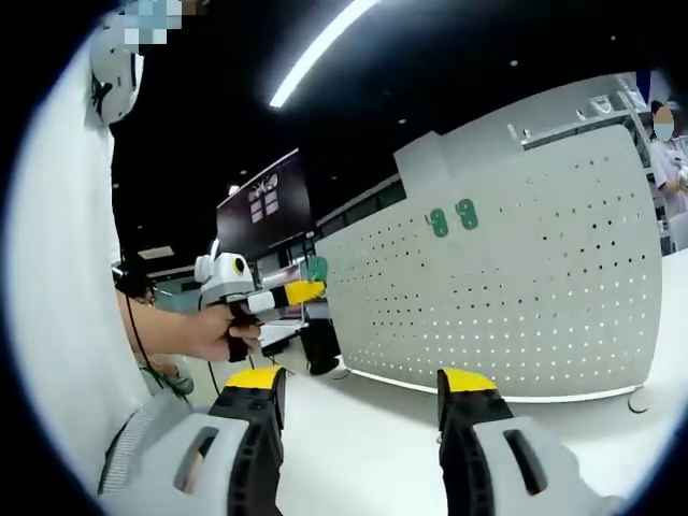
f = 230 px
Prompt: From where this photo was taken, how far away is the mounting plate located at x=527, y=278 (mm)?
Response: about 245 millimeters

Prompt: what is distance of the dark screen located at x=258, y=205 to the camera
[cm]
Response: about 85.6 centimeters

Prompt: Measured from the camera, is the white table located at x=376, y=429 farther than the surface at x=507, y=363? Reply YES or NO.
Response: YES

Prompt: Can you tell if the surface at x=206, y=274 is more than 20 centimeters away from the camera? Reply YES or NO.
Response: YES

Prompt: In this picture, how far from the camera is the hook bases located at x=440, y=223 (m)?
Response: about 0.335 meters

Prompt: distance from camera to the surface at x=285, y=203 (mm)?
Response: about 789 millimeters

